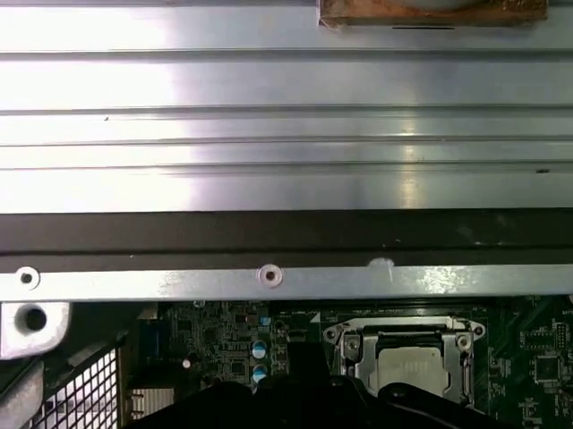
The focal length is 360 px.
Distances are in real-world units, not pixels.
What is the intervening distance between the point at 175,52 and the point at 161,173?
8.5 centimetres

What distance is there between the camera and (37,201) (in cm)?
24.1

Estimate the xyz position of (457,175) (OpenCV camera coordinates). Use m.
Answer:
(0.124, -0.031, 0.254)

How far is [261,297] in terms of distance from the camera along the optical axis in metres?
0.073

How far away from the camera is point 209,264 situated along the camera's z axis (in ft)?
0.238

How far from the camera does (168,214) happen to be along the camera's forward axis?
0.072m

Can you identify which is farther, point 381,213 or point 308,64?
point 308,64

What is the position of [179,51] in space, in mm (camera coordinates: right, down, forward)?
(-73, -116, 244)

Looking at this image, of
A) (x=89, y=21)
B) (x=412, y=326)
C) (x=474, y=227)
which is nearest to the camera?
(x=474, y=227)

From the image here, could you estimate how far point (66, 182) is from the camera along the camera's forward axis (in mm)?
242

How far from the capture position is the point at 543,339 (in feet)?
0.739

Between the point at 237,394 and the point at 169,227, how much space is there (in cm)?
5.9

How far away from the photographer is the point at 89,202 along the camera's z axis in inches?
9.55

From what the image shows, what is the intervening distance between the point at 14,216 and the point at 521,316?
10.44 inches

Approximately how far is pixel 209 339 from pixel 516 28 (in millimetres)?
300

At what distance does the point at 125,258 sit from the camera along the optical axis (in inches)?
2.84

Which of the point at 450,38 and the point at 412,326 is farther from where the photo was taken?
the point at 450,38

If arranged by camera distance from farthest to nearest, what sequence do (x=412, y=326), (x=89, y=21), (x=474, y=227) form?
(x=89, y=21)
(x=412, y=326)
(x=474, y=227)

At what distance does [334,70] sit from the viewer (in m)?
0.247

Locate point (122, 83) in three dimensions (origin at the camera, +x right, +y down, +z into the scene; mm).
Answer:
(-112, -93, 243)

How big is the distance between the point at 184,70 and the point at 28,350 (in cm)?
21.5

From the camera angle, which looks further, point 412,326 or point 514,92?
point 514,92

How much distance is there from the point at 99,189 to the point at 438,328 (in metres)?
0.241
